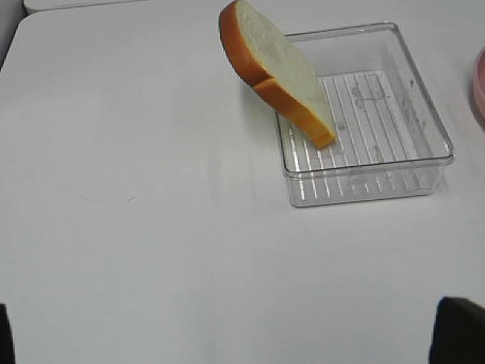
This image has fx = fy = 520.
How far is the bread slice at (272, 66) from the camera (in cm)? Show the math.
Real size ≈ 14.5 cm
Edges: (220, 14), (335, 129)
Size in the image = sqrt((335 - 220)^2 + (129 - 14)^2) = 163 px
Distance = focal length * real size / size in the image = 520 * 14.5 / 163 = 46.3 cm
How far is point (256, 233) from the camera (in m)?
0.43
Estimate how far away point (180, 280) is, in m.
0.41
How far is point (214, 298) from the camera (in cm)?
39.9
